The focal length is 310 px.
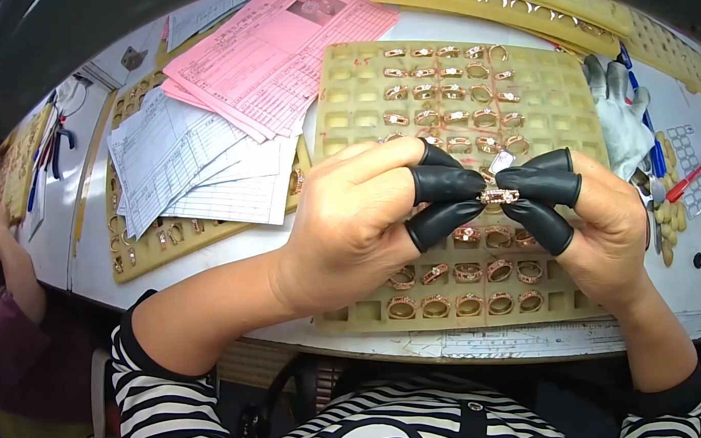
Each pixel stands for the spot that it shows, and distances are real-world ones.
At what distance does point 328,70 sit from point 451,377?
0.403 metres

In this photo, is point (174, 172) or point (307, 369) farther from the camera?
point (307, 369)

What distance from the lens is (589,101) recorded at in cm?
21.6

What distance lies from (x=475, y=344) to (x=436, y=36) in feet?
0.991

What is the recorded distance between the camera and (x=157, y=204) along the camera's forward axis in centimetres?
25.7

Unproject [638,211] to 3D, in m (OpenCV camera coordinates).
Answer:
(0.144, -0.009, 0.108)

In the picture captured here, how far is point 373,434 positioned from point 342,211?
167mm

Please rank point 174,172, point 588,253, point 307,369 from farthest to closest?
point 307,369
point 174,172
point 588,253

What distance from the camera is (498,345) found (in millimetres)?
215

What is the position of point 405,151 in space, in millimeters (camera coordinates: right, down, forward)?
(25, -31, 141)

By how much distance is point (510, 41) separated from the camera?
26.9 cm

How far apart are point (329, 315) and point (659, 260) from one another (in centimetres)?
32.4

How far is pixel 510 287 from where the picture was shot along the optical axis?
0.207 meters

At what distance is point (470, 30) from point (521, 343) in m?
0.316

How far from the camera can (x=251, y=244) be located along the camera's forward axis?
0.266m

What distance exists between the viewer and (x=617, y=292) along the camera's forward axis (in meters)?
0.128

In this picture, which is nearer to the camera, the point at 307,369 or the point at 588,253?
the point at 588,253

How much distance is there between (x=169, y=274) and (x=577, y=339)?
1.262ft

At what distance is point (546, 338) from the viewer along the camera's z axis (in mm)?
208

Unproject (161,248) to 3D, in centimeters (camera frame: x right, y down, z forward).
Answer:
(-19.0, 2.4, 27.0)

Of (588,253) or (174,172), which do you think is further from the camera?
(174,172)

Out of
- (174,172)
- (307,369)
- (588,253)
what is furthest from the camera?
(307,369)

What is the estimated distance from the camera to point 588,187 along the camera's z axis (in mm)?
119
